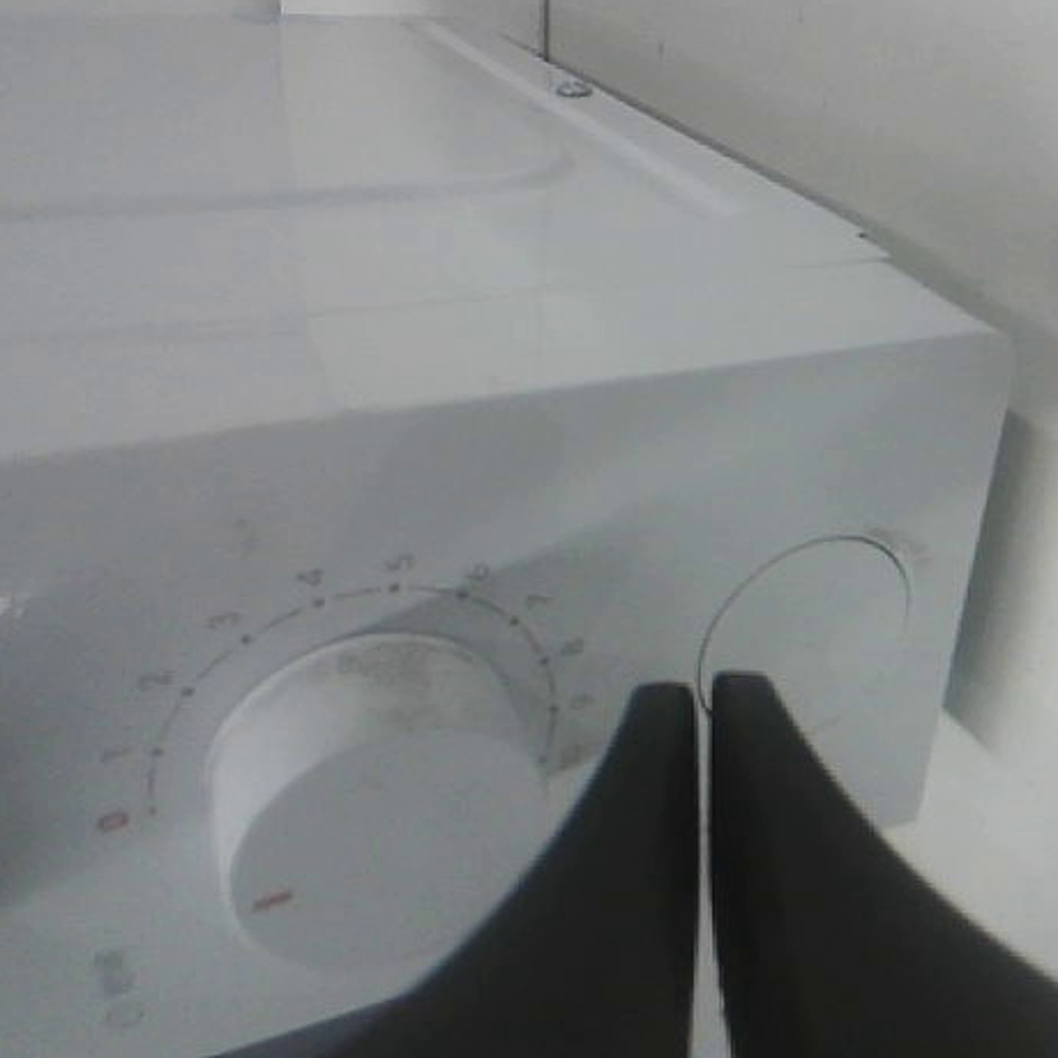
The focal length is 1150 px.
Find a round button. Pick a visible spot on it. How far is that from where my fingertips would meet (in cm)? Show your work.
Where the fingertips would meet: pixel (724, 852), depth ~ 11.6 cm
Round button: pixel (376, 780), depth ~ 12.3 cm
Forward = object depth - fingertip depth = 12.3 - 11.6 = 0.7 cm
Right of the fingertips ~ -3.7 cm
Down from the fingertips ~ -0.5 cm
Total distance = sqrt(forward**2 + right**2 + down**2) = sqrt(0.7**2 + (-3.7)**2 + (-0.5)**2) = 3.8 cm
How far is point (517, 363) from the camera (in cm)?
13.3
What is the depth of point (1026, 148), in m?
0.174
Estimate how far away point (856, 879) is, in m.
0.081
